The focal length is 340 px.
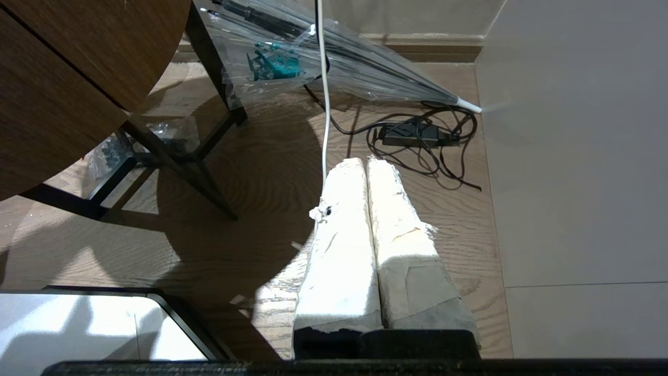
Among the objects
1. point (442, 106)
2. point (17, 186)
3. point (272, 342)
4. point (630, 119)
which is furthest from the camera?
point (442, 106)

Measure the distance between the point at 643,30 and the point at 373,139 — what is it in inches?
18.03

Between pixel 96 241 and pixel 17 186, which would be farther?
pixel 96 241

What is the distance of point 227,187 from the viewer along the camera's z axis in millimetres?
695

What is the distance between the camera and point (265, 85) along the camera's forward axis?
625 millimetres

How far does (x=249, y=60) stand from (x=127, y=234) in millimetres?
420

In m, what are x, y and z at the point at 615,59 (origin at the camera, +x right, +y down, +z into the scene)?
(0.317, -0.151, 0.367)

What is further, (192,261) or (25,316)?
(192,261)

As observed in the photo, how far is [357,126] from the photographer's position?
73.4 cm

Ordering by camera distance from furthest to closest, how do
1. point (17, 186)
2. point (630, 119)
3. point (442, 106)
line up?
1. point (442, 106)
2. point (630, 119)
3. point (17, 186)

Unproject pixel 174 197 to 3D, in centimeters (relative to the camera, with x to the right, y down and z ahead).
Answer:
(-32.8, 0.8, 68.8)

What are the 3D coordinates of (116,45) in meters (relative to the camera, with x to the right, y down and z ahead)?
(-0.151, -0.103, 0.230)

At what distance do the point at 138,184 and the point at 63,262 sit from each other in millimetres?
201

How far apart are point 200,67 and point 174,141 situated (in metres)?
0.193

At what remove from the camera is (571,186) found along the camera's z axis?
436 mm

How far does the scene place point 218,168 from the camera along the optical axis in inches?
27.79

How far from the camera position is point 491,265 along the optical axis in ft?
2.062

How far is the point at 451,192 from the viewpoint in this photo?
0.676 m

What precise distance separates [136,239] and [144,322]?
334 millimetres

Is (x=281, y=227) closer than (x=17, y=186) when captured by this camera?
No

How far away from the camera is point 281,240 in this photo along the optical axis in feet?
2.177

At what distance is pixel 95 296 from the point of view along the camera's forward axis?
0.394 meters

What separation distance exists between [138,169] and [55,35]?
57.3 cm
